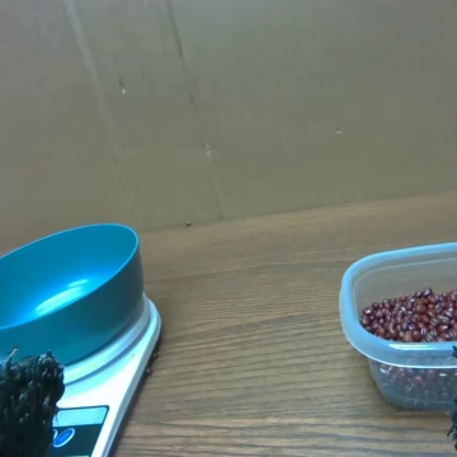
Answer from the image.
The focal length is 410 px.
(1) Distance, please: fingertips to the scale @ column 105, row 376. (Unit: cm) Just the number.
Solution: 30
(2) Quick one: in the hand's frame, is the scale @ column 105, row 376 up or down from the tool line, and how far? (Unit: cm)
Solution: 19 down
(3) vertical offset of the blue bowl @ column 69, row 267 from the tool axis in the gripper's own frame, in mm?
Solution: 152 down
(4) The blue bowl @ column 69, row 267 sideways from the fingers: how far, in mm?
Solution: 212 left
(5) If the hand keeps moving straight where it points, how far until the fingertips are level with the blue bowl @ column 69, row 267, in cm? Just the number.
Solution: 31
